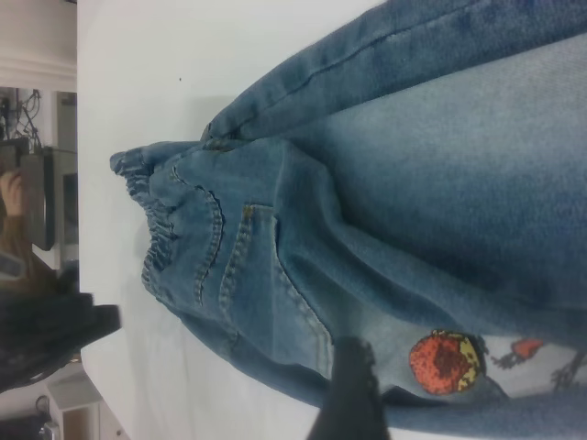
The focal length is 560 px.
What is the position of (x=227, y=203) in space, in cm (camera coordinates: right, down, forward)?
(-3.9, -1.4, 35.0)

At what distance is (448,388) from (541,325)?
0.049 metres

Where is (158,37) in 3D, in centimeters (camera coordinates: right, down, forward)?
(-11.9, -17.3, 51.6)

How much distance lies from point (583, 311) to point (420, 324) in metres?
0.060

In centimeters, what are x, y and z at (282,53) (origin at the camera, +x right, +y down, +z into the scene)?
(-0.3, -10.7, 35.1)

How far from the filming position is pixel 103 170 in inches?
27.17

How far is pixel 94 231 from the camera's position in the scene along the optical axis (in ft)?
2.434

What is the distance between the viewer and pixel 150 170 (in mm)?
399

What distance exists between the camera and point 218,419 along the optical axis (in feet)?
1.530

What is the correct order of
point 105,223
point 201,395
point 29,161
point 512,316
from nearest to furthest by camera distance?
point 512,316 → point 201,395 → point 105,223 → point 29,161

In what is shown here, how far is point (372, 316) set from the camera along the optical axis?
0.244 metres

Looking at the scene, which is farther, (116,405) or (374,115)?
(116,405)

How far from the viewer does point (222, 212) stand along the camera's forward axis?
35.6cm

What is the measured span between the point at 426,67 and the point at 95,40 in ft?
1.760

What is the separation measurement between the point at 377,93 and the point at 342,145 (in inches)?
1.21

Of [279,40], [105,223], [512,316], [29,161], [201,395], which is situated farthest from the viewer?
[29,161]

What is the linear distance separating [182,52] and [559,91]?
13.70 inches

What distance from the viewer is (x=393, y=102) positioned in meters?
0.253

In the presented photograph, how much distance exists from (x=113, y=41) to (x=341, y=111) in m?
0.431

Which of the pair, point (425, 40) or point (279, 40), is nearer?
point (425, 40)

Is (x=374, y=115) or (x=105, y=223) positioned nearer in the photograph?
(x=374, y=115)

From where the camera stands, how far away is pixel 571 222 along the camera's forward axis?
194 millimetres

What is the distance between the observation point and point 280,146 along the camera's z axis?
28.3cm
